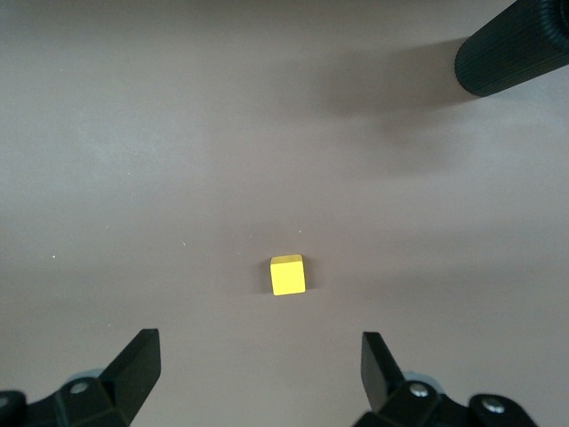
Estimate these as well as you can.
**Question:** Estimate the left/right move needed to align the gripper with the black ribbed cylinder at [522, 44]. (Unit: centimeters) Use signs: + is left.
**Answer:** -28

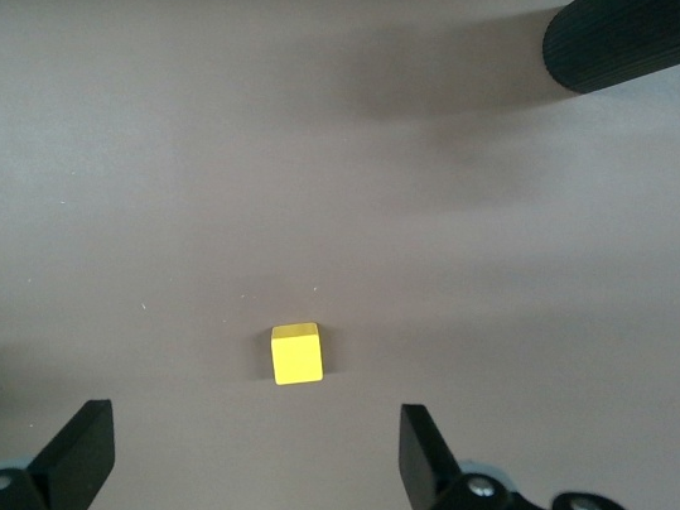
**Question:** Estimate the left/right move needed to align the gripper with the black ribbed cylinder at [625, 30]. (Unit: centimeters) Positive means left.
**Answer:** -28

